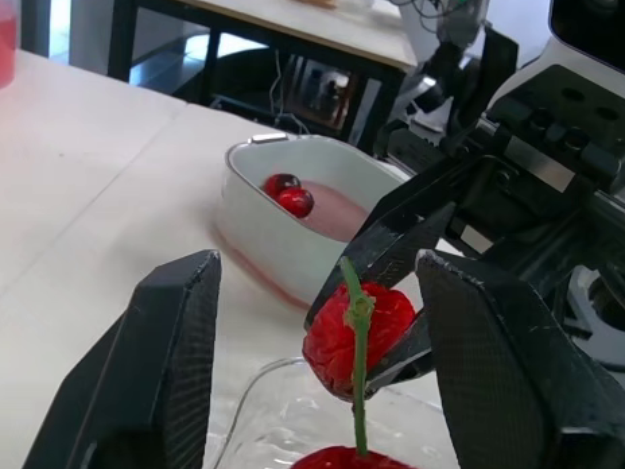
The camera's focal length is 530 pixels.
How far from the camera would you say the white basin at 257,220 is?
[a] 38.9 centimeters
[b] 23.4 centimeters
[a]
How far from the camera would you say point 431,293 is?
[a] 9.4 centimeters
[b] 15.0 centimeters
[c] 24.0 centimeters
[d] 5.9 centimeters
[a]
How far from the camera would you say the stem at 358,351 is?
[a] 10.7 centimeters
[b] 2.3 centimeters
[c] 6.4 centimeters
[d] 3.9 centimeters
[a]
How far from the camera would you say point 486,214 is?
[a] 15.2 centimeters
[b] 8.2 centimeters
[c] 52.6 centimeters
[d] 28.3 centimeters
[a]
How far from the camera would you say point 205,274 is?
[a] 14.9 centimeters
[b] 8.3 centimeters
[b]
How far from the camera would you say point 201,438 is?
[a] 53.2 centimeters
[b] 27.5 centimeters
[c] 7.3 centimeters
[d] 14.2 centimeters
[c]
